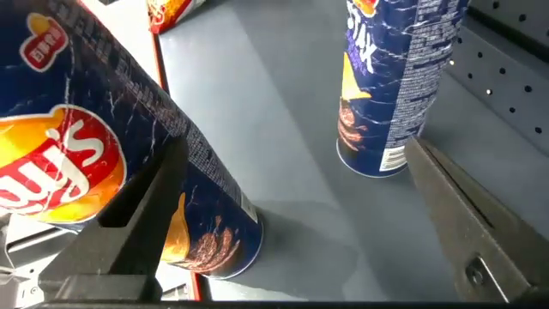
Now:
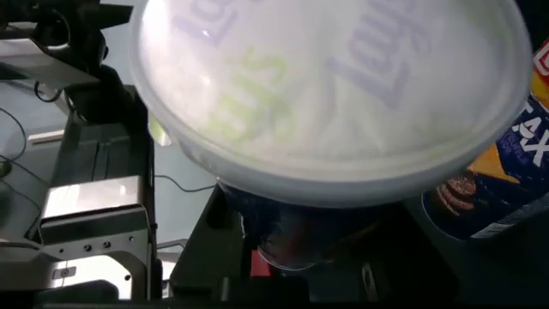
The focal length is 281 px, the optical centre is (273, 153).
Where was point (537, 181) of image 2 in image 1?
[379, 89]
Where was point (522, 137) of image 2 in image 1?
[360, 49]
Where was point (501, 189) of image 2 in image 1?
[365, 108]
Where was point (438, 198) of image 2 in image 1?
[341, 139]
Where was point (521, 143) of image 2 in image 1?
[360, 55]
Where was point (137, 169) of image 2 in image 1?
hidden
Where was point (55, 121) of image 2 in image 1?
hidden
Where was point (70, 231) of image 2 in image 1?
[38, 250]
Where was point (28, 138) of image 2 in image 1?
hidden
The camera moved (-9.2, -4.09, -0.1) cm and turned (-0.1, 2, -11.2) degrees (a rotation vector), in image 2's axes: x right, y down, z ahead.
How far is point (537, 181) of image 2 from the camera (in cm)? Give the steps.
Same point in image 1: (379, 89)
Lens distortion: small
Corrected for the turn = (379, 89) rotated by (0.1, -2, 11.2) degrees = (378, 110)
Parallax in x = 378 - 537 = -159 px
Pixels from centre = 378 - 273 = 105 px
Depth = (focal length * move right - pixels from centre * move ahead) / parallax = (281 * (-9.2) - 105 * (-0.1)) / (-159) = (-2585.2 - (-10.5)) / (-159) = -2574.7 / (-159) = 16.2 cm
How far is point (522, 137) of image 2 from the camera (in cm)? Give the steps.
Same point in image 1: (360, 49)
Lens distortion: small
Corrected for the turn = (360, 49) rotated by (0.1, -2, 11.2) degrees = (368, 67)
Parallax in x = 368 - 522 = -154 px
Pixels from centre = 368 - 273 = 95 px
Depth = (focal length * move right - pixels from centre * move ahead) / parallax = (281 * (-9.2) - 95 * (-0.1)) / (-154) = (-2585.2 - (-9.5)) / (-154) = -2575.7 / (-154) = 16.7 cm
